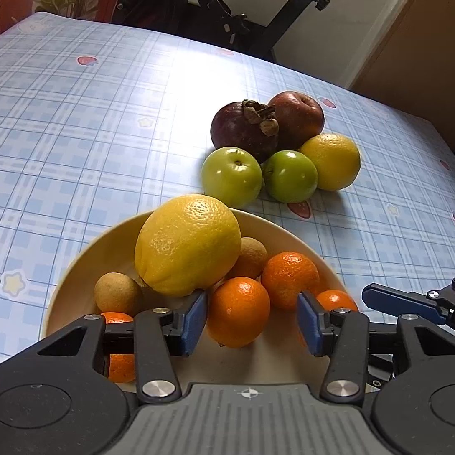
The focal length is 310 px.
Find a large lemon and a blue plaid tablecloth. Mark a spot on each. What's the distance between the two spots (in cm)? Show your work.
Large lemon: at (188, 244), depth ≈ 15.3 cm
Blue plaid tablecloth: at (47, 128), depth ≈ 22.8 cm
Gap in the image plane ≈ 17.8 cm
Depth gap = 22.8 - 15.3 = 7.5 cm
Distance = sqrt(gap in the image plane^2 + depth gap^2) = sqrt(17.8^2 + 7.5^2) = 19.3 cm
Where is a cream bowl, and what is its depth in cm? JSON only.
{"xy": [60, 295], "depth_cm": 13.8}
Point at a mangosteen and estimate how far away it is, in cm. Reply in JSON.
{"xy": [245, 131], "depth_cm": 24.7}
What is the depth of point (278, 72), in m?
0.462
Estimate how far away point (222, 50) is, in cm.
44.2
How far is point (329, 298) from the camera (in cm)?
18.8
